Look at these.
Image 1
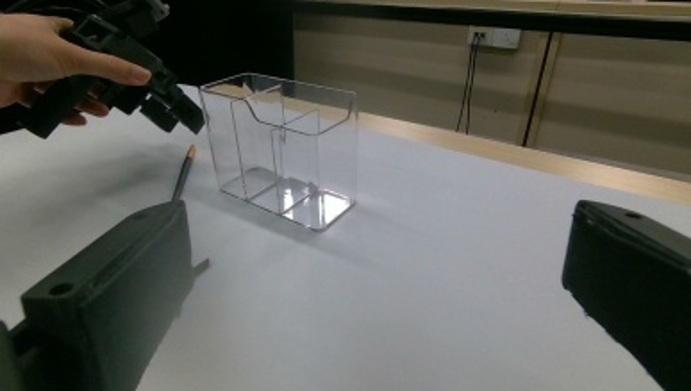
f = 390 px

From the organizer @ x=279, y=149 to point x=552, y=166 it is 33.2 cm.
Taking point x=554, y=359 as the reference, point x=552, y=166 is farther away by 23.7 cm.
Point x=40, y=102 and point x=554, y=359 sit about 42.3 cm from each other.
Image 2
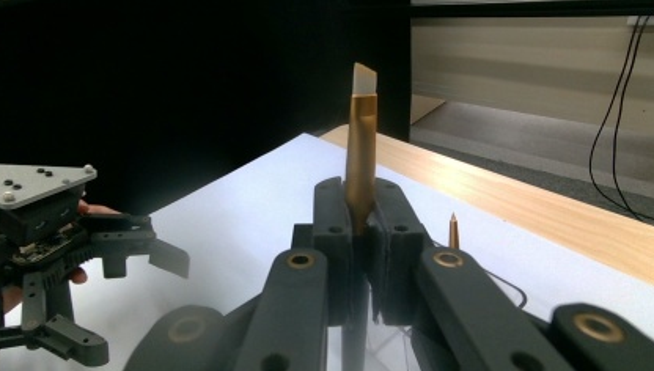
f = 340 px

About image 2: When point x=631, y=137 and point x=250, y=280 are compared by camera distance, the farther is point x=631, y=137.
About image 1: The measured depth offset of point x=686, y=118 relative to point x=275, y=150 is 92.3 cm.
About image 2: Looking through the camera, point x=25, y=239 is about 24.4 cm away.
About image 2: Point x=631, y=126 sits 115.0 cm from the camera.
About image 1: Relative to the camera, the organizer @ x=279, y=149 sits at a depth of 29.4 cm.
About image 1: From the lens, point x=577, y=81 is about 132.2 cm away.
